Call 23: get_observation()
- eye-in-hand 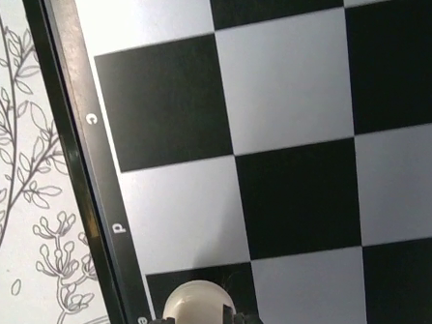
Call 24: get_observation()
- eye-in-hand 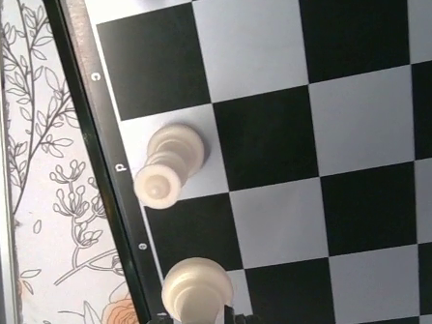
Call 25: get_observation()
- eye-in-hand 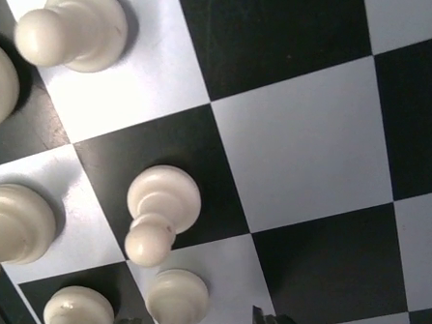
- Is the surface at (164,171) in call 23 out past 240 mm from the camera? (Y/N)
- N
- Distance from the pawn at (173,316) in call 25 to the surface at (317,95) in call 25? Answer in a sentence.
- It comes to 60 mm.
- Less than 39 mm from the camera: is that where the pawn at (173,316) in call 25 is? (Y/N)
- N
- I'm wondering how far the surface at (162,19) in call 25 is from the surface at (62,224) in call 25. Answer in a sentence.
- It comes to 53 mm.
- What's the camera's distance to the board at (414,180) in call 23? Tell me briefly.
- Roughly 113 mm.
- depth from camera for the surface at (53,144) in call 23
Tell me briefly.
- Depth: 130 mm.
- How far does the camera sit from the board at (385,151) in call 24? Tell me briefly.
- Somewhere near 141 mm.
